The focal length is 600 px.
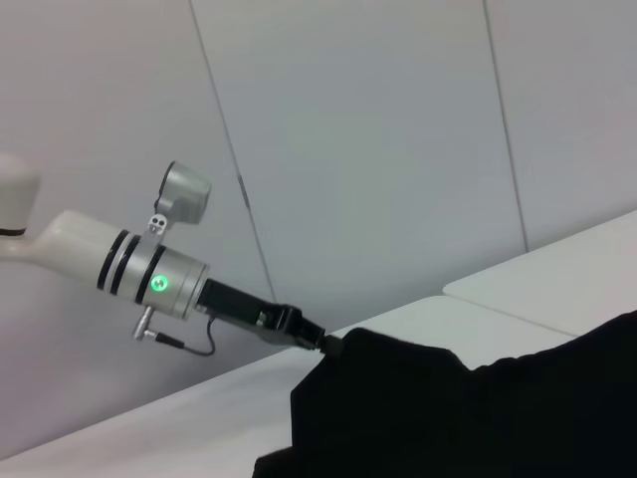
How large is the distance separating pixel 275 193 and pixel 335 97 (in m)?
0.150

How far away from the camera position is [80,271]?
0.495 m

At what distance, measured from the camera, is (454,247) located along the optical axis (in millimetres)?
889

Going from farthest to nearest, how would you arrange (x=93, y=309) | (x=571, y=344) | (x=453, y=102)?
1. (x=453, y=102)
2. (x=93, y=309)
3. (x=571, y=344)

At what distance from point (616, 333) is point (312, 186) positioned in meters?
0.406

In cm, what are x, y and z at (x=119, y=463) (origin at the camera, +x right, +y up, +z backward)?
(-19.6, -21.4, -58.5)

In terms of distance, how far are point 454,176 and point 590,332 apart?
0.338m

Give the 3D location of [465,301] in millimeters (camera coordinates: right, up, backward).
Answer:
(181, -77, -774)

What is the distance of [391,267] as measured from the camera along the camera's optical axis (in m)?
0.863

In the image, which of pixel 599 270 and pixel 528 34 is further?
pixel 528 34

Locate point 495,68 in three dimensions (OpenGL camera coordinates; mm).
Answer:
(241, 243, -856)

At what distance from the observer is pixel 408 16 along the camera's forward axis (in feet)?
2.639

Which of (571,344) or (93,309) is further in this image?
(93,309)

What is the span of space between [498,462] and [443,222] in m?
0.488

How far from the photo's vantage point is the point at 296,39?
2.512 ft

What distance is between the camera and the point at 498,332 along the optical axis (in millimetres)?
658

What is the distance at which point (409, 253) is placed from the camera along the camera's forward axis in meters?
0.868

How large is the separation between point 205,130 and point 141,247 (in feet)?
0.927

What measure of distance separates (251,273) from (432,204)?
277 mm

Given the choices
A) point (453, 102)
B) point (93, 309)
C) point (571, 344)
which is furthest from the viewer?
point (453, 102)

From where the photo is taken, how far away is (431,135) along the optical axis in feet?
2.775

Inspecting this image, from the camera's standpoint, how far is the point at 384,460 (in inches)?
17.96
